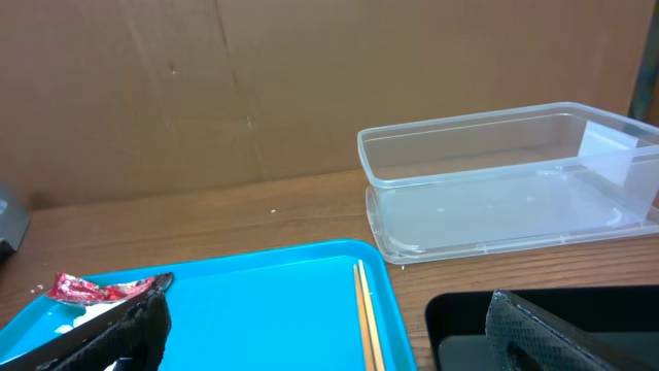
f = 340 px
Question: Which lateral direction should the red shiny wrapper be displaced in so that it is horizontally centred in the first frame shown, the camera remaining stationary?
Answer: Right.

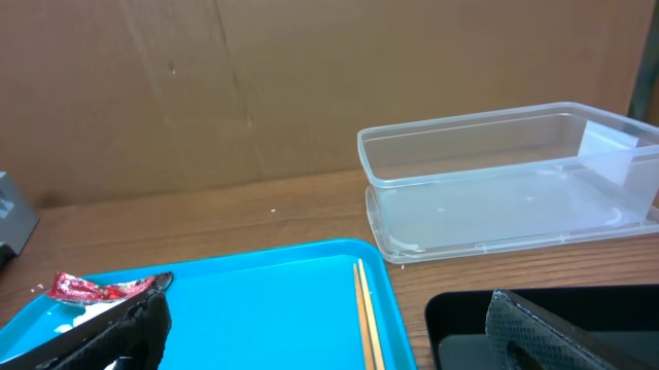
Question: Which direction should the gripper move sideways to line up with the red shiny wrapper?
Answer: Left.

